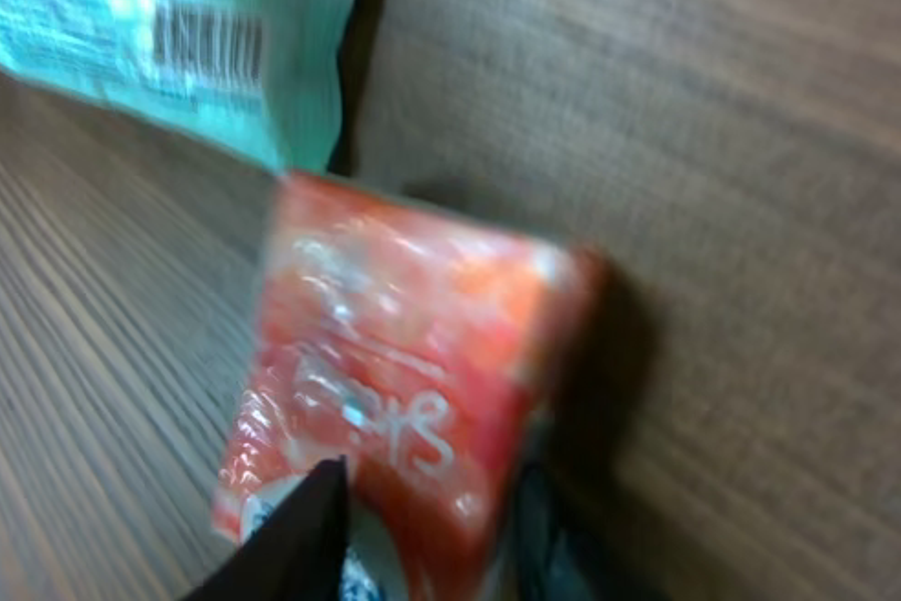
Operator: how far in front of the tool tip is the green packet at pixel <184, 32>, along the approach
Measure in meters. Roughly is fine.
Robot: 0.06
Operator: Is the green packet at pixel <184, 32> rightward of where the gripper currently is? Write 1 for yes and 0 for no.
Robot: 0
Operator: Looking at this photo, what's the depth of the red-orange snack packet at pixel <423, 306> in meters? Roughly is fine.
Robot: 0.09
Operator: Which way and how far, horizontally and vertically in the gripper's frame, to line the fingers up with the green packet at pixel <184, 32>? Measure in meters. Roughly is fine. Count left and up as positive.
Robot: (0.05, 0.07)
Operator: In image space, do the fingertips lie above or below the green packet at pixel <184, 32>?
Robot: below
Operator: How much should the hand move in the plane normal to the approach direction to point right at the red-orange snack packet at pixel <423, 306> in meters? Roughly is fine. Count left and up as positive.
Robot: (0.00, 0.03)
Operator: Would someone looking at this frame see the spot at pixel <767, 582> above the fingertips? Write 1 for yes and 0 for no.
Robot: 0
